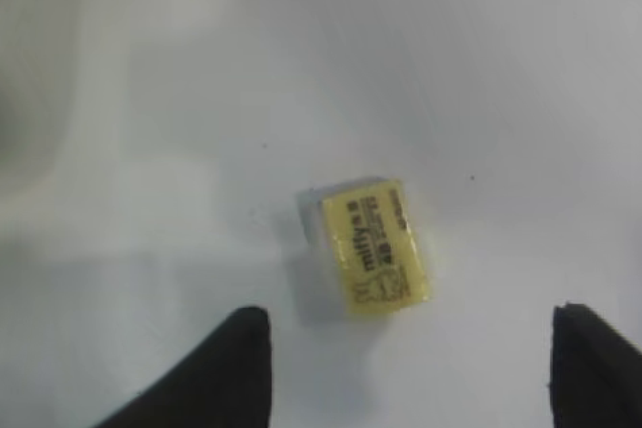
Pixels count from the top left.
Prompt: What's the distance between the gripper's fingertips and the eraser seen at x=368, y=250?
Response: Measured from the fingertips, the eraser seen at x=368, y=250 is 51 mm away.

